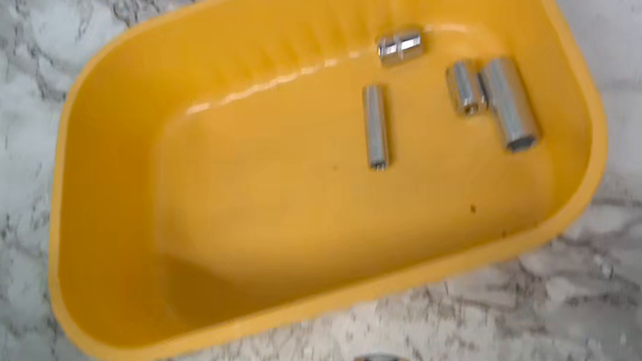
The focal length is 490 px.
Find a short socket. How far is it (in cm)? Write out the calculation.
Location: (465, 85)
Endpoints: (457, 61), (473, 114)
Size in pixels = √((473 − 457)² + (114 − 61)²) = 55 px
Actual size ≈ 2.8 cm
Depth = focal length × actual size ÷ size in pixels = 490 × 2.8 ÷ 55 = 24.9 cm
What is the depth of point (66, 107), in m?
0.244
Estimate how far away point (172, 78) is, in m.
0.286
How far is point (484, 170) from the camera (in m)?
0.256
